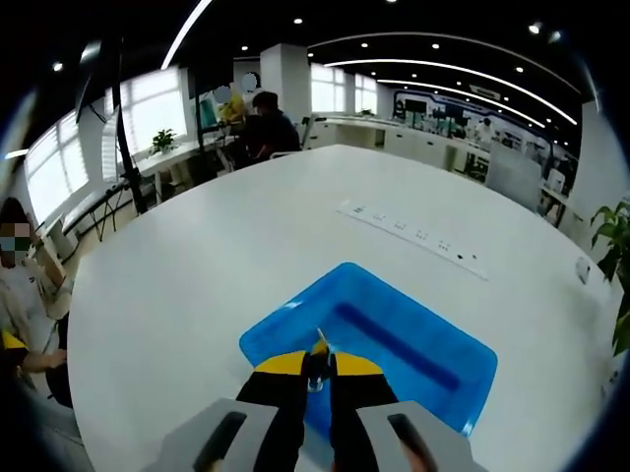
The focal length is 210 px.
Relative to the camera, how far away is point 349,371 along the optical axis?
82 mm

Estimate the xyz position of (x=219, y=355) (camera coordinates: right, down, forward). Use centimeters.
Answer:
(-9.5, 10.0, 16.8)

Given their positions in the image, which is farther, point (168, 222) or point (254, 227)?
point (168, 222)

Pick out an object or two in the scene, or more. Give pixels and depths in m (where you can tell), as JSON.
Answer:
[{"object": "tweezers", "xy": [318, 343]}, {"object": "shallow blue plastic container", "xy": [423, 363], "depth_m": 0.151}]

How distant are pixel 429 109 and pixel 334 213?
17.460 ft

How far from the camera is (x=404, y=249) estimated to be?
28.8 centimetres

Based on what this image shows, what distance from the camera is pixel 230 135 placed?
191.4 centimetres

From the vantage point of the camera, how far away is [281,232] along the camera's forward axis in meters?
0.327

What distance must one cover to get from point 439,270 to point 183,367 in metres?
0.328

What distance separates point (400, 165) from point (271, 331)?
2.328 ft

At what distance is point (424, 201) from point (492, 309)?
0.995 ft

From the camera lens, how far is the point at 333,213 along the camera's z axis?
370 mm

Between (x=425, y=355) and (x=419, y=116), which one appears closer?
(x=425, y=355)

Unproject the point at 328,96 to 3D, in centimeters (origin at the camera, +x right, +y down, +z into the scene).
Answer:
(27.1, -392.7, 418.3)

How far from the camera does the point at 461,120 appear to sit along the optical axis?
3136mm

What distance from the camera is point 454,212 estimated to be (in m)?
0.386

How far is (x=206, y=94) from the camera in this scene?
43.65 inches

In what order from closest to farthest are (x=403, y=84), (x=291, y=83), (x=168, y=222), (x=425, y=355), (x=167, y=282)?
(x=425, y=355) → (x=167, y=282) → (x=168, y=222) → (x=291, y=83) → (x=403, y=84)
